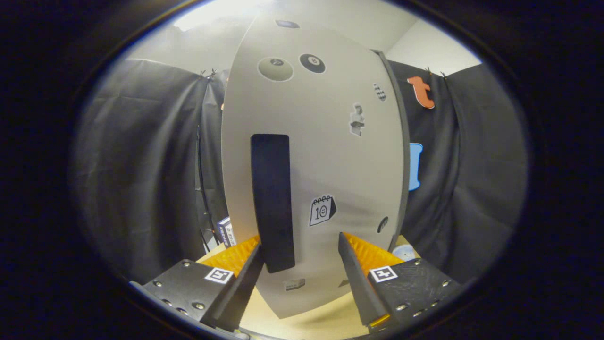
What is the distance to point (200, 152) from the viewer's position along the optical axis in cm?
77.6

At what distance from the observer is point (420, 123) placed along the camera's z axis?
68.8 centimetres

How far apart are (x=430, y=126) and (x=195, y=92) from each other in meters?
1.522

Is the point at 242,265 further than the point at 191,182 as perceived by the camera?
No

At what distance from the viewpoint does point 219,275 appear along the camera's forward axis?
64mm

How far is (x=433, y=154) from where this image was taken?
700 mm

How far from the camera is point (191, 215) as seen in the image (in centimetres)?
72.3

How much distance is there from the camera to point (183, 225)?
0.678 metres

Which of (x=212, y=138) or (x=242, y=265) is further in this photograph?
(x=212, y=138)

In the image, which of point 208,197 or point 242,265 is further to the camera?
point 208,197

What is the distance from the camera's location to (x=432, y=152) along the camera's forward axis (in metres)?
0.702

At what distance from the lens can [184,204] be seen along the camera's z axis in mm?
691

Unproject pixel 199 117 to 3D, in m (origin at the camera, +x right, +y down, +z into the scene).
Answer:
(-0.669, -0.427, 0.747)

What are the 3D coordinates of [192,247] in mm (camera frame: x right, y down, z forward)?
(-741, 538, 704)

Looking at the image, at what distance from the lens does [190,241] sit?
70.5 centimetres

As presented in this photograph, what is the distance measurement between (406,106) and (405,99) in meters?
0.051

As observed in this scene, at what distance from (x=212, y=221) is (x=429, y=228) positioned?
1477 millimetres

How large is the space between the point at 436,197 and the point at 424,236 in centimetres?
35.1

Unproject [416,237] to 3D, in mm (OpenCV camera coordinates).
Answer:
(790, 496, 803)

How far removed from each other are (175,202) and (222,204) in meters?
0.310

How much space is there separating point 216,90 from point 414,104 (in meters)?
1.260
